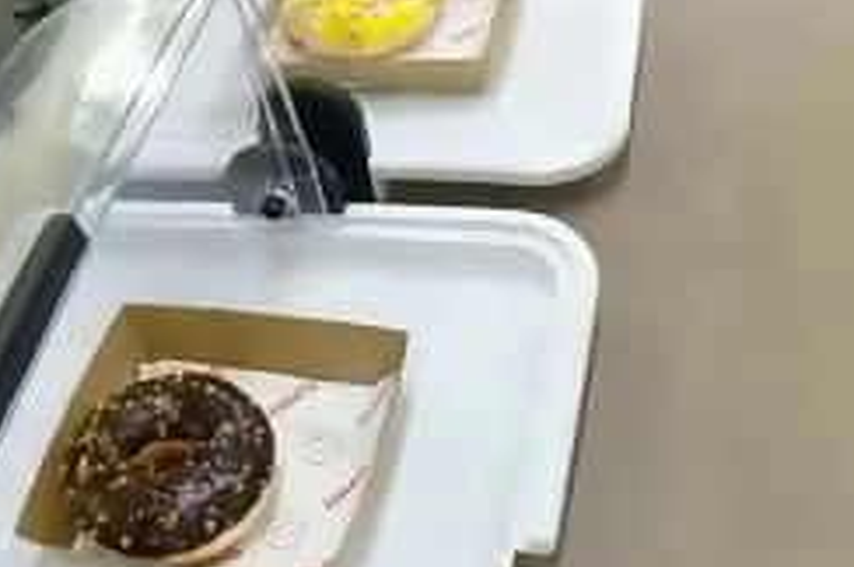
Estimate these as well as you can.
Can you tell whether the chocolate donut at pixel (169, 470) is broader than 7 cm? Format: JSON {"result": true}
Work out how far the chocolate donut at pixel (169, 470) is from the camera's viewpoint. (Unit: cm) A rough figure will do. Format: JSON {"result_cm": 53}
